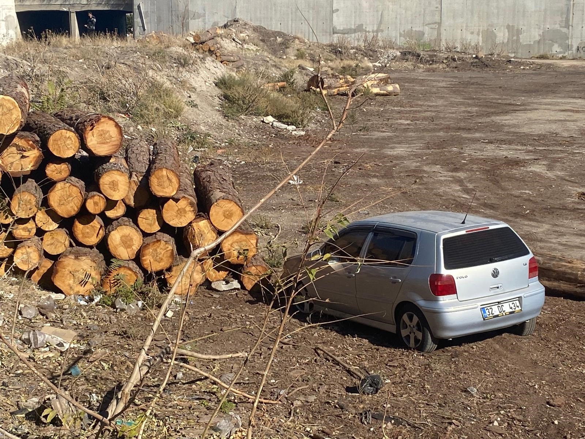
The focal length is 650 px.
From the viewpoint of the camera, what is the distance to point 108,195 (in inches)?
322

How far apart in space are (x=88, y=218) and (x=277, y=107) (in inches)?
573

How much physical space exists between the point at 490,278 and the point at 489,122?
17.2 meters

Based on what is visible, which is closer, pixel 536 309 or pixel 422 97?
pixel 536 309

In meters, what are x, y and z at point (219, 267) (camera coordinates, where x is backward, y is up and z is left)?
(-8.98, -0.66, 1.01)

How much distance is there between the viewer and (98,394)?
5.45 meters

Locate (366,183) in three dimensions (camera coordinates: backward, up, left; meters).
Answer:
(-15.20, 0.84, -1.73)

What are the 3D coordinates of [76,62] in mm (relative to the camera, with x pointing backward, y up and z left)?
(-19656, 4781, 6573)

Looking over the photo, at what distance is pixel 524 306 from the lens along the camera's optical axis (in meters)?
6.95

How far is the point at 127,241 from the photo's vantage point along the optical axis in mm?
8359

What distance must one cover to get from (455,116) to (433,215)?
686 inches

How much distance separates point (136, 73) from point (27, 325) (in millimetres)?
14300

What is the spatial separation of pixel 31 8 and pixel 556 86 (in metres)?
33.8

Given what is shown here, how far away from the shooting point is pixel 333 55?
39812 millimetres

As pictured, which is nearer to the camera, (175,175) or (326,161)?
(175,175)

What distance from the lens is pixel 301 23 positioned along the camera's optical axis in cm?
4434

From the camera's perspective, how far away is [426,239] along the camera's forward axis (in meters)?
6.88

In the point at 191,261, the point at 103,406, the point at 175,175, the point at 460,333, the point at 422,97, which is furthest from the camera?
the point at 422,97

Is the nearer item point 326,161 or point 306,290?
point 306,290

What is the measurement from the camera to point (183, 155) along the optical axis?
653 inches

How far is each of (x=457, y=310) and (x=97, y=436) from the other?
4.04m

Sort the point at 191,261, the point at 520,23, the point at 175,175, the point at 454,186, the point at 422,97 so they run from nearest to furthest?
1. the point at 191,261
2. the point at 175,175
3. the point at 454,186
4. the point at 422,97
5. the point at 520,23

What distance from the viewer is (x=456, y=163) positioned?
17.2m
